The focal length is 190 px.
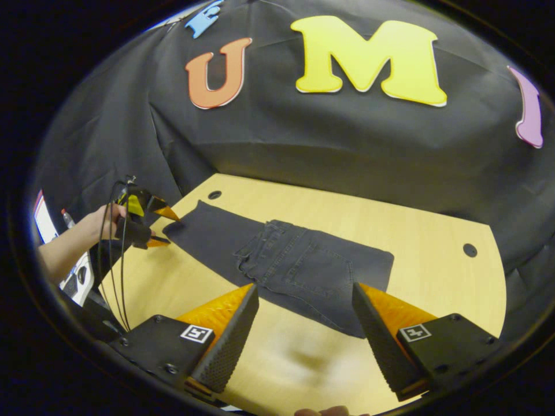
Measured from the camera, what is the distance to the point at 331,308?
0.27 meters

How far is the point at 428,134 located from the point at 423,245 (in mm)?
310

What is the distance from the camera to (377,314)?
0.08m

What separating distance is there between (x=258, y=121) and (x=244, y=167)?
0.22 m

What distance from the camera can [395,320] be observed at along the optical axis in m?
0.07

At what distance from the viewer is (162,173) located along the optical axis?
2.072 feet

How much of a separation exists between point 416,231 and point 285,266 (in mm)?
359

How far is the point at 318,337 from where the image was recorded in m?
0.24

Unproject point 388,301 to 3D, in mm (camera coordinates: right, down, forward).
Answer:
(73, 74, 95)

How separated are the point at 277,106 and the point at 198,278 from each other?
51.3 cm

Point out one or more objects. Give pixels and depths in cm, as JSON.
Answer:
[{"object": "wooden table", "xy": [430, 230], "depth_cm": 37.6}]

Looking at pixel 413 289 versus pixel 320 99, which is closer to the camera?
pixel 413 289

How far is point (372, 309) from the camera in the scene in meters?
0.09

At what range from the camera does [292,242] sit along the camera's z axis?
38.3cm

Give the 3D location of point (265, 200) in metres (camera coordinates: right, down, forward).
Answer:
(-0.041, -0.028, 0.600)

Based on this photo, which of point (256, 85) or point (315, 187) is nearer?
point (256, 85)

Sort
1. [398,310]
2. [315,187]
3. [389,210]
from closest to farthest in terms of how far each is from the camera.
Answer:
1. [398,310]
2. [389,210]
3. [315,187]

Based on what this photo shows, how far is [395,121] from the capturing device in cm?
30.8
